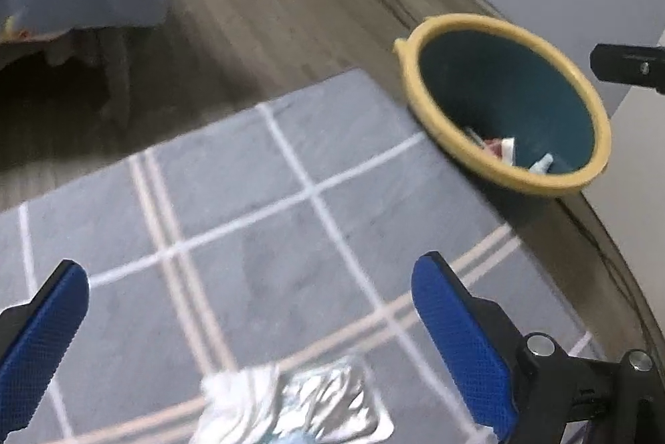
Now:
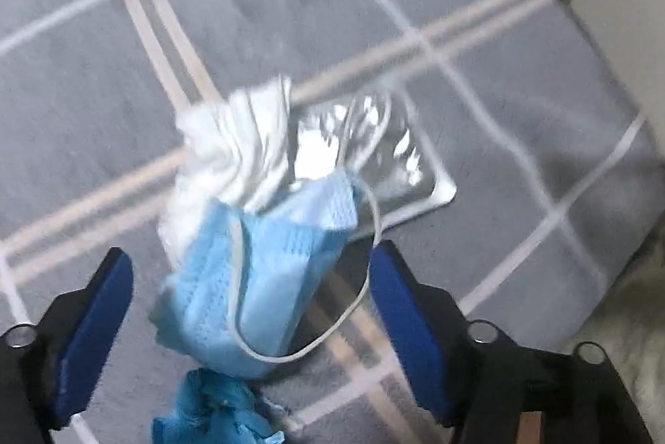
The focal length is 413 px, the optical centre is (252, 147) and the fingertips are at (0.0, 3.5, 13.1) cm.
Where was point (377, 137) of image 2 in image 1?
[337, 399]
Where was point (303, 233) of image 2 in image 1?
out of view
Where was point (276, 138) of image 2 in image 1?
[267, 402]
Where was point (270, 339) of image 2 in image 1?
out of view
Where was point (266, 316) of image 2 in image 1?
out of view
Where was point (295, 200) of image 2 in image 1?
out of view
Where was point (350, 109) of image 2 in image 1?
[321, 380]
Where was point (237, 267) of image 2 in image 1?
out of view
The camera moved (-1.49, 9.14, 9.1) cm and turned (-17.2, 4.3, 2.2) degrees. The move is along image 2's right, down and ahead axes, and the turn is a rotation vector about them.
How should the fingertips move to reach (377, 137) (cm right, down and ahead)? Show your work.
Same point in image 1: (337, 399)
Lens distortion: too large to triangulate
Depth by eye ≈ 18.1 cm
Right of the camera ≈ 5.7 cm
Down from the camera ≈ -0.5 cm
Offset = (right, down, depth) - fingertips = (5.7, -0.5, 18.1) - (0.0, 3.5, 13.1) = (5.7, -4.0, 5.0) cm
Between the fingers? no
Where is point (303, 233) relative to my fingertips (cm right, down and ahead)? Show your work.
Same point in image 1: out of view, so can't triangulate
Depth by eye ≈ 13.3 cm
Right of the camera = (x - centre x) × depth / focal length = (303 - 252) × 13.3 / 413 = 1.6 cm
Down from the camera = (y - centre y) × depth / focal length = (233 - 147) × 13.3 / 413 = 2.8 cm
Offset = (right, down, depth) - fingertips = (1.6, 2.8, 13.3) - (0.0, 3.5, 13.1) = (1.6, -0.7, 0.2) cm
Between the fingers? yes
